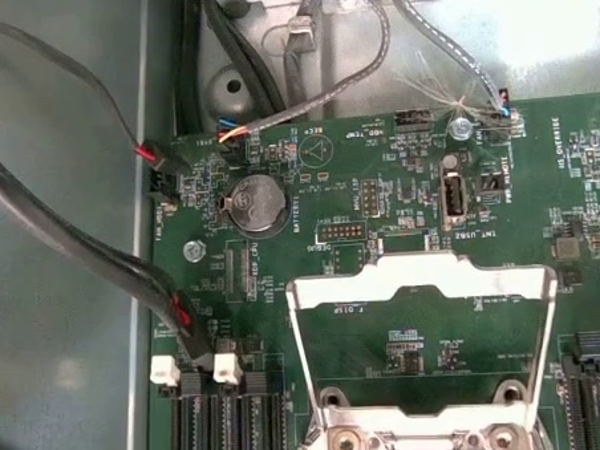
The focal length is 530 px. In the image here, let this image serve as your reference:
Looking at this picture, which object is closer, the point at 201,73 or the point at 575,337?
the point at 575,337

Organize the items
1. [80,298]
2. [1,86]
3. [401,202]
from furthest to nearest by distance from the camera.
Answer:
[401,202] → [80,298] → [1,86]

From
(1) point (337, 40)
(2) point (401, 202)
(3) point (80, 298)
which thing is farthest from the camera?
(1) point (337, 40)

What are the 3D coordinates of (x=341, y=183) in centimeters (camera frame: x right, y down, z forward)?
(1.5, -1.4, 18.1)

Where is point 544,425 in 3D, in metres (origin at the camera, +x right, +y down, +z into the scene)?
(0.074, 0.060, 0.150)

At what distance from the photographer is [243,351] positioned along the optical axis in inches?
6.86

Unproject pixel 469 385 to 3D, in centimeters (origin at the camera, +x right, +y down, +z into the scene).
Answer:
(5.3, 5.0, 15.8)

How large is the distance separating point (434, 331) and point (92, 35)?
5.61 inches

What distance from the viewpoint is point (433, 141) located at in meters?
0.178

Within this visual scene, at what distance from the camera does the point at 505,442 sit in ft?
0.483

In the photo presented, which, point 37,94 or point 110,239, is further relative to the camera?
point 110,239

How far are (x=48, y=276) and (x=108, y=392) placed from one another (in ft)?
0.141

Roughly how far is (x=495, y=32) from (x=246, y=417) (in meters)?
0.167

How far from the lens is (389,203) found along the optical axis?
0.176 m

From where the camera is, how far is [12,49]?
134mm

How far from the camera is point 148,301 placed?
137mm

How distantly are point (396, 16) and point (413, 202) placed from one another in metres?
0.081

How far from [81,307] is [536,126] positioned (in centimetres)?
15.4

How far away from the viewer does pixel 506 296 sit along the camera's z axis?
0.528 feet

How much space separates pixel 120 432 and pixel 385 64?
160mm

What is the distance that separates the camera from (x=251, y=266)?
0.595 feet

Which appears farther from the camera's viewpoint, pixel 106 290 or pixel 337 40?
pixel 337 40

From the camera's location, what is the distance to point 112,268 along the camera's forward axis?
0.123 m
